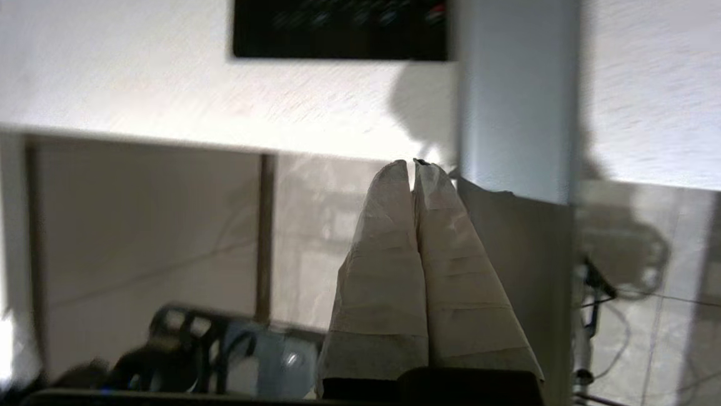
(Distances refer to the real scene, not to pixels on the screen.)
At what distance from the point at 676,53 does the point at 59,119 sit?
75.9 cm

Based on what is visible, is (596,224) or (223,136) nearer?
(223,136)

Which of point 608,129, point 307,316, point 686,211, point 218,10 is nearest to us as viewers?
point 608,129

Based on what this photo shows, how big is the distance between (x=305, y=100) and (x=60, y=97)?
41.4 cm

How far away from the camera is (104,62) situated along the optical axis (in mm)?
552

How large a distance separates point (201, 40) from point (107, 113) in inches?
7.48

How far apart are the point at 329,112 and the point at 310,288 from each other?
109.5cm

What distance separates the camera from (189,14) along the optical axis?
0.49 metres

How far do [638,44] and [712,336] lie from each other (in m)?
1.04

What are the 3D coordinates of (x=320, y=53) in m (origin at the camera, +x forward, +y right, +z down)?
(0.426, -0.043, -0.159)

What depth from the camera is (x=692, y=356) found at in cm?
99.8

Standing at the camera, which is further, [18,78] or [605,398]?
[605,398]

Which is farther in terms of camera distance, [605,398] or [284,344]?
[605,398]

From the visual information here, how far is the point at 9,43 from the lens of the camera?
0.62 meters

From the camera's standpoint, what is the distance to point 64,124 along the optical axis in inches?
23.58

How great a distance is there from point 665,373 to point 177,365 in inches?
46.61

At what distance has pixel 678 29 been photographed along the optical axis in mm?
302

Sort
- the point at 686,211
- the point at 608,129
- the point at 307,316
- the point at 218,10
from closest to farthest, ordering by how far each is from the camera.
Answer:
the point at 608,129 < the point at 218,10 < the point at 686,211 < the point at 307,316

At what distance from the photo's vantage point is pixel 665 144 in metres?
0.32

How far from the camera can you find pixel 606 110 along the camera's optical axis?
329 mm

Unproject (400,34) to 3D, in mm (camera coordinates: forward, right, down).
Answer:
(388, 39, -165)

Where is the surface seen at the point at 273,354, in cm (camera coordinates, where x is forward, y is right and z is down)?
(50.9, -10.8, 19.0)

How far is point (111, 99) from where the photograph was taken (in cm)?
55.5
